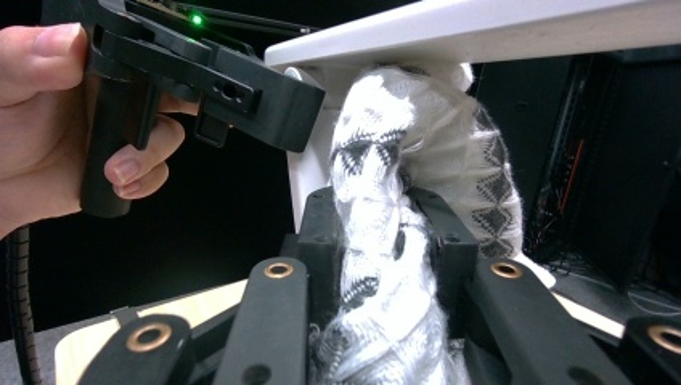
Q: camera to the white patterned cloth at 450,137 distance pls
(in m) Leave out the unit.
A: 0.094
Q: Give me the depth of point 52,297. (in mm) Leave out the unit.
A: 994
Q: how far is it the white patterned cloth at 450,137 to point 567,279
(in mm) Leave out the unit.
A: 1974
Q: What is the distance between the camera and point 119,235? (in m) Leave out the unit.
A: 1.052
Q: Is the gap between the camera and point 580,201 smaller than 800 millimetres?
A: no
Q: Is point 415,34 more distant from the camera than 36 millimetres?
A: yes
